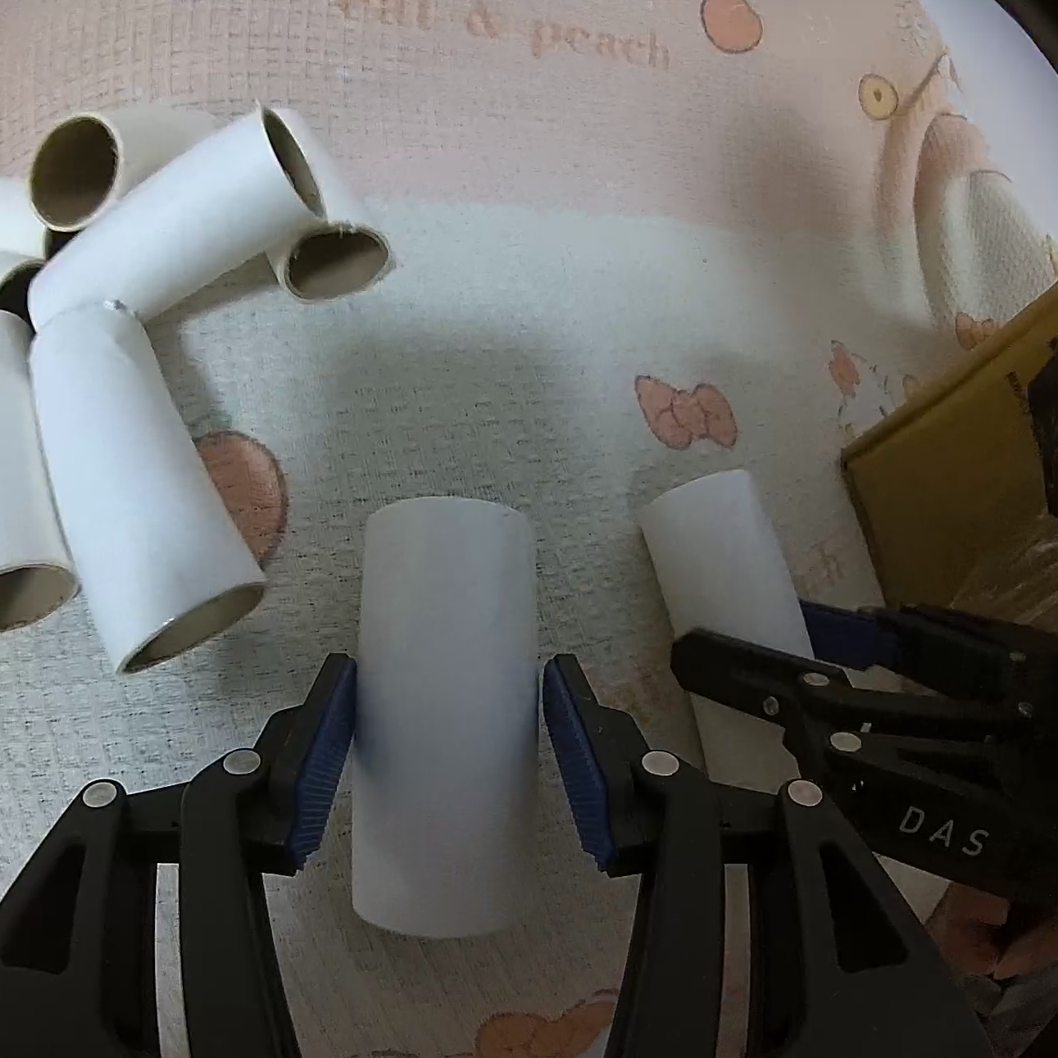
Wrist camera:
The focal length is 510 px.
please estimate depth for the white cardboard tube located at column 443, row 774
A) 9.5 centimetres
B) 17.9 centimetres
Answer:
A)
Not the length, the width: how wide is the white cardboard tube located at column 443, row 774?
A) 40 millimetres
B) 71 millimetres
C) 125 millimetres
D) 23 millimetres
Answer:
A)
